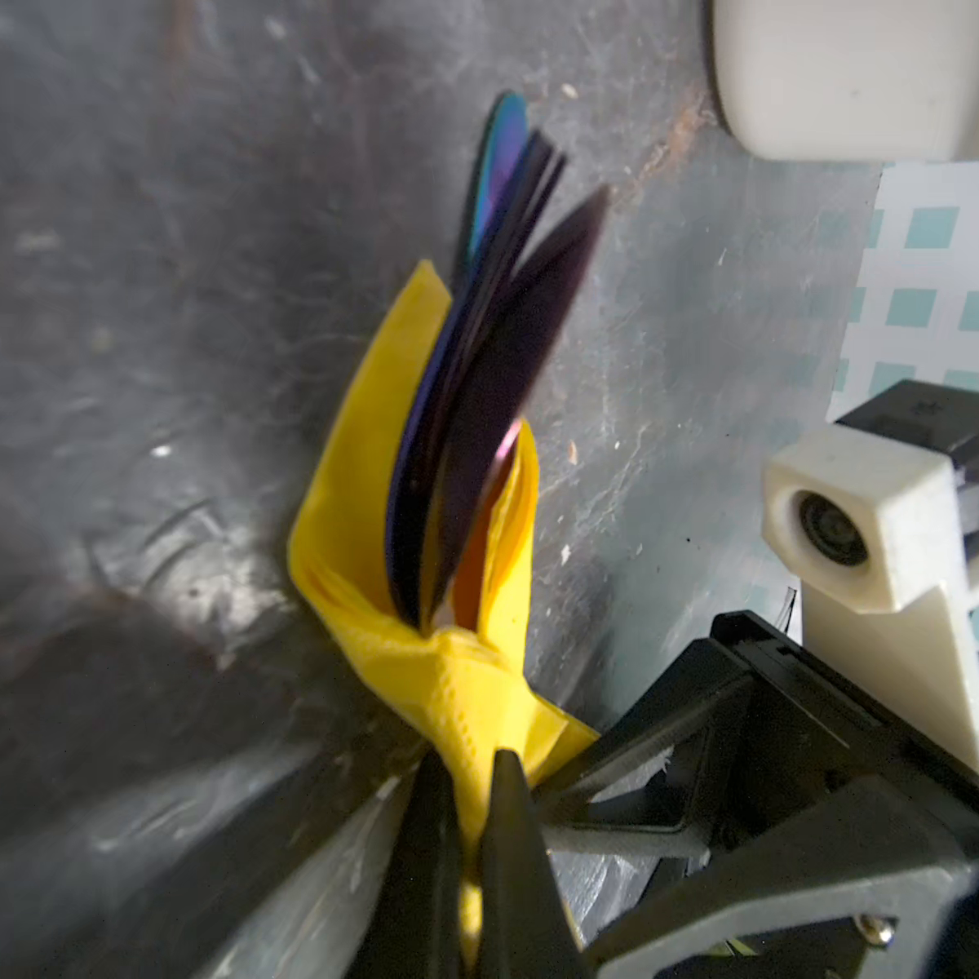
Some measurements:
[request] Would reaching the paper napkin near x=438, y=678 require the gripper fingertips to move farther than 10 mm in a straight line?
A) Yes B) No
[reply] A)
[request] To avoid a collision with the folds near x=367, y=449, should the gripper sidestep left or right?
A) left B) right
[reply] B)
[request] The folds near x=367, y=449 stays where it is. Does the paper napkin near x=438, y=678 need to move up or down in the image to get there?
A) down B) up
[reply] B)
